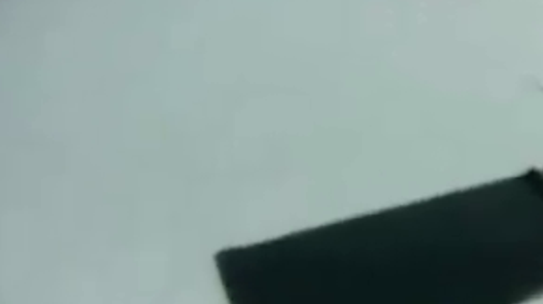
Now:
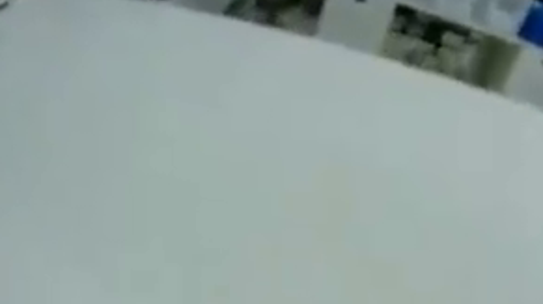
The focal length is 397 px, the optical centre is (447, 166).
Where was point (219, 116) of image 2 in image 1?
[197, 29]
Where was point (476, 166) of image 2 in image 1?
[433, 30]
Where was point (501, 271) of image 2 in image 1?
[463, 105]
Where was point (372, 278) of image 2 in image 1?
[352, 120]
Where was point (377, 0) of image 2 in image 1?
out of view
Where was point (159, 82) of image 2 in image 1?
[136, 19]
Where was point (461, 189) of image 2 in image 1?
[421, 48]
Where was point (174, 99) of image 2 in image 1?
[154, 27]
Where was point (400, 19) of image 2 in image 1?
out of view
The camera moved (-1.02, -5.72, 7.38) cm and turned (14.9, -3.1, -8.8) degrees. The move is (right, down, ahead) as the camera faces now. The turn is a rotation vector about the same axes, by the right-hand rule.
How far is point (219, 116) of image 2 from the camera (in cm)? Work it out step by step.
Same point in image 1: (197, 29)
Lens distortion: too large to triangulate
Depth by eye ≈ 48.2 cm
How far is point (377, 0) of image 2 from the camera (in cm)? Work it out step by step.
Same point in image 1: out of view, so can't triangulate
Depth by eye ≈ 206.8 cm
